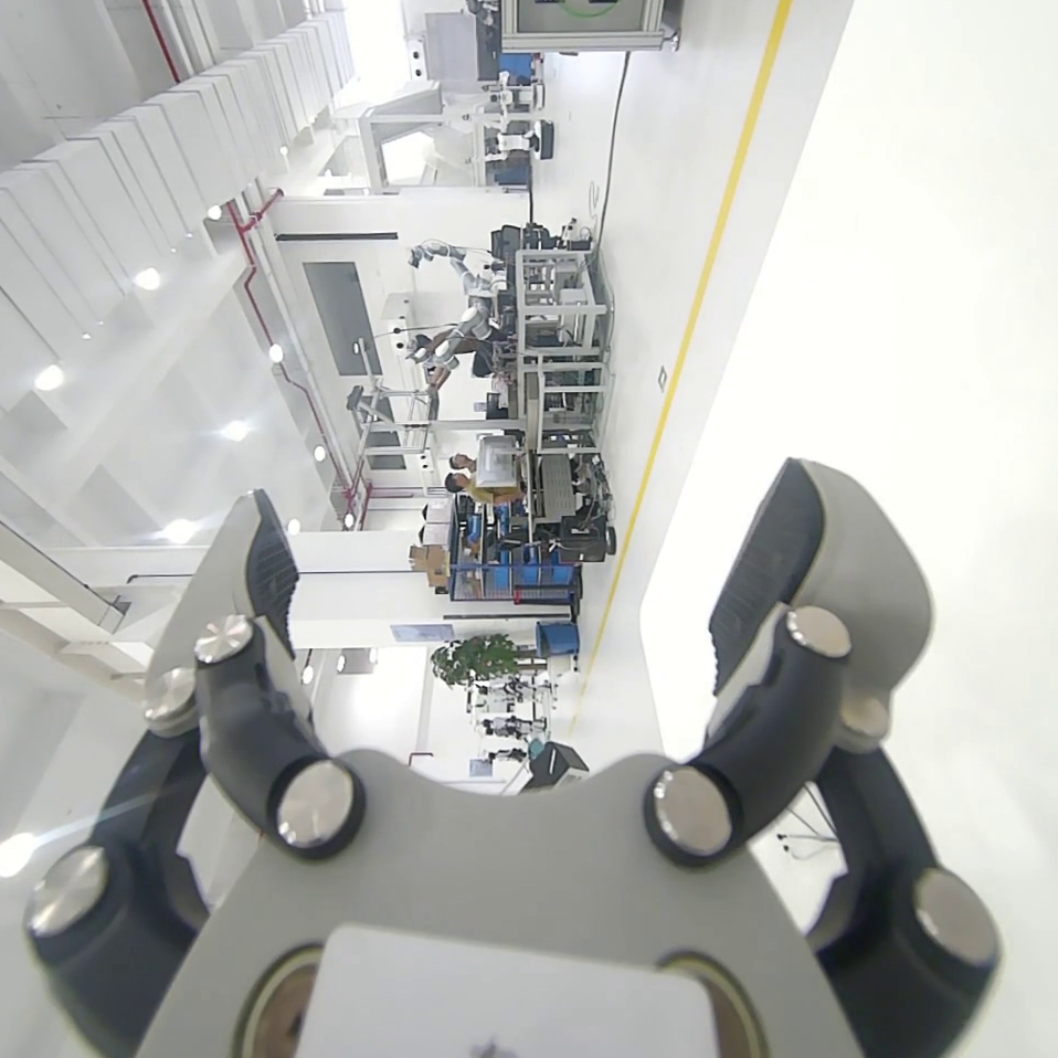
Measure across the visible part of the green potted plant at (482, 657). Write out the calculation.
True size ≈ 107.6 cm
Edges: (432, 667), (515, 652)
Size in the image = √((515 - 432)² + (667 - 652)²) = 84 px
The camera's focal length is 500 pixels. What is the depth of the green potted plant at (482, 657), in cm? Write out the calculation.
Distance = focal length × true size / size in the image = 500 × 107.6 / 84 = 640.5 cm
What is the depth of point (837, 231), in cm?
38.5
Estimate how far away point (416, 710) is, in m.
7.09
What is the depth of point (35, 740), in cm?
415.2
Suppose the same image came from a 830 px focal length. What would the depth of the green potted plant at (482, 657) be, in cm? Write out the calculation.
Distance = focal length × true size / size in the image = 830 × 107.6 / 84 = 1063.2 cm
